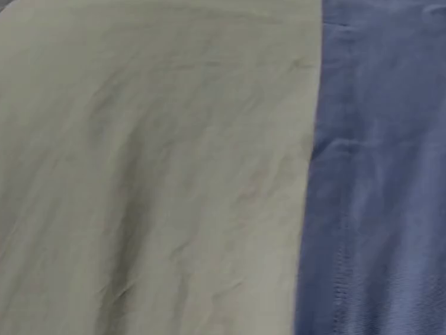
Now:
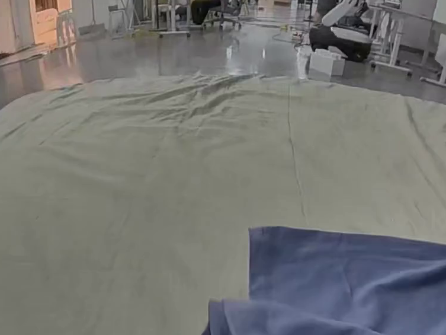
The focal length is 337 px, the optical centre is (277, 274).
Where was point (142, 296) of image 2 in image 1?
[190, 35]
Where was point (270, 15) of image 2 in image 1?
out of view
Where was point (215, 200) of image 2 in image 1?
out of view
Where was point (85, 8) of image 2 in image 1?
out of view
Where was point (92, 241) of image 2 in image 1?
[139, 14]
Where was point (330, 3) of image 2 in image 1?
out of view
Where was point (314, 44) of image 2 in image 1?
out of view
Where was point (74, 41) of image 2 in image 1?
out of view
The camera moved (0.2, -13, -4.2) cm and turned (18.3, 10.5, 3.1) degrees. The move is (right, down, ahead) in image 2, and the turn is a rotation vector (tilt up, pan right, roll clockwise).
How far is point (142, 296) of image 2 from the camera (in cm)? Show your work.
In image 1: (190, 35)
Lens distortion: too large to triangulate
Depth by eye ≈ 29.5 cm
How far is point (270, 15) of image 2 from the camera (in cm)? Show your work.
In image 1: out of view, so can't triangulate
Depth by eye ≈ 515.1 cm
